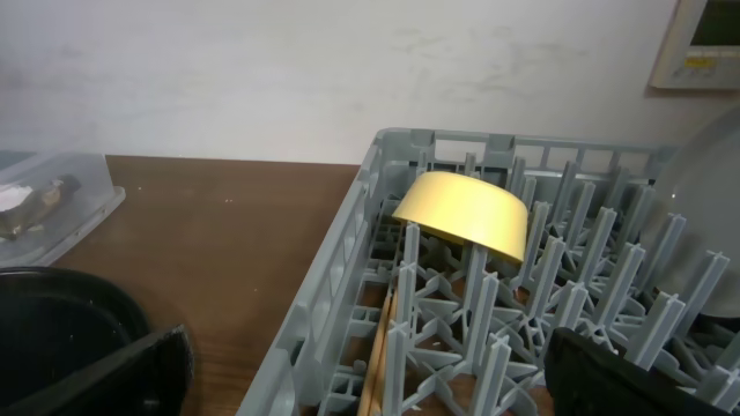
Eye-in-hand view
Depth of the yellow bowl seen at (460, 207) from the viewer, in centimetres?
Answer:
28.3
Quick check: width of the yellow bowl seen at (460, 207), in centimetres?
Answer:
5.0
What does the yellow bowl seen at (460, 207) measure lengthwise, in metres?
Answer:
0.098
